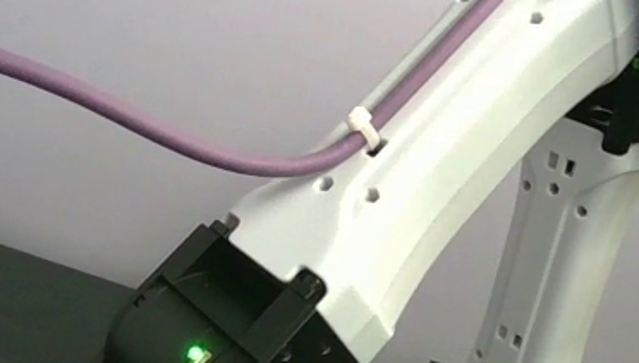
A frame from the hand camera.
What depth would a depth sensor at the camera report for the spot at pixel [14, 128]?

83.2 centimeters

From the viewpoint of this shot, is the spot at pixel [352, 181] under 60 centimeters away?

yes

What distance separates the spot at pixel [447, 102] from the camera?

26.9 centimeters

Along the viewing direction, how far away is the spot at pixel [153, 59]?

78.1 centimeters

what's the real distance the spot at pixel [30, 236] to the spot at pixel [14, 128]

12.2 centimeters

